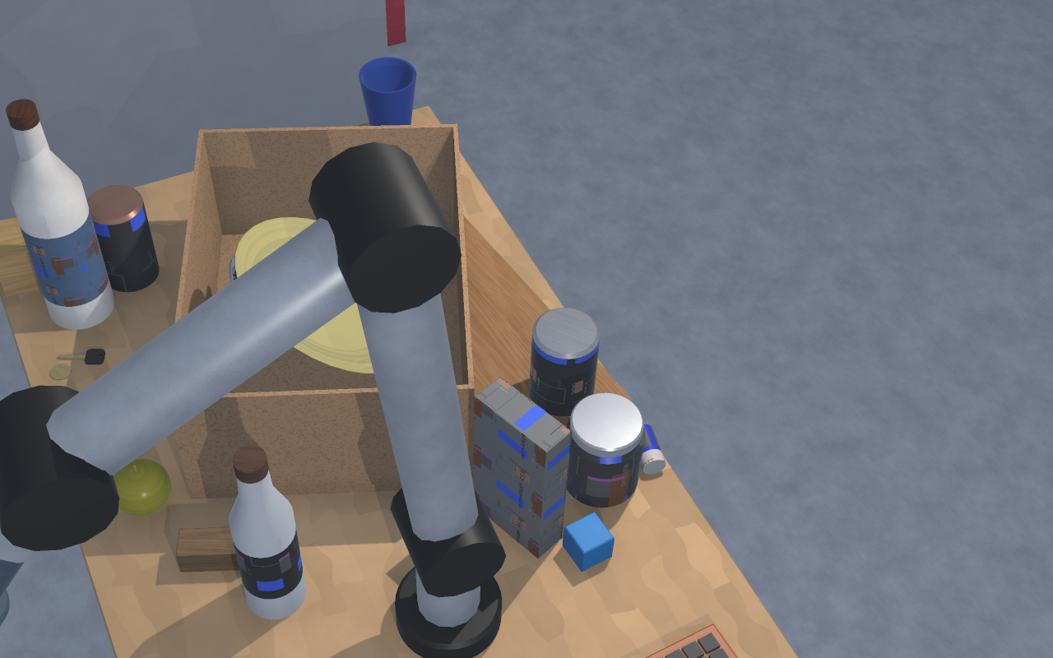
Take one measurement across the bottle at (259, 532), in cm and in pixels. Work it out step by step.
Real span ≈ 5.9 cm
Opposite edges: (232, 538), (295, 525)
Span in pixels = √((295 − 232)² + (538 − 525)²) = 64 px
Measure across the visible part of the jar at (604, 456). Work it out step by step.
Real span ≈ 12.3 cm
Opposite edges: (604, 507), (606, 392)
Span in pixels = √((606 − 604)² + (507 − 392)²) = 115 px
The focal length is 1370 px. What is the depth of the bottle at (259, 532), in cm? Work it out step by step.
Distance = focal length × real span ÷ span in pixels = 1370 × 5.9 ÷ 64 = 126.3 cm
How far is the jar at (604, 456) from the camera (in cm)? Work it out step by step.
Distance = focal length × real span ÷ span in pixels = 1370 × 12.3 ÷ 115 = 146.5 cm
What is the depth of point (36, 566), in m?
2.261
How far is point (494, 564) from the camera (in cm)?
124.8
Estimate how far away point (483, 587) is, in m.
1.361
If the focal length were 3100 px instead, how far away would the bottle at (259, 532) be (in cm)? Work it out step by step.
Distance = focal length × real span ÷ span in pixels = 3100 × 5.9 ÷ 64 = 285.8 cm
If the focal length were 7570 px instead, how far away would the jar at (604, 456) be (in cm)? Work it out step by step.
Distance = focal length × real span ÷ span in pixels = 7570 × 12.3 ÷ 115 = 809.7 cm
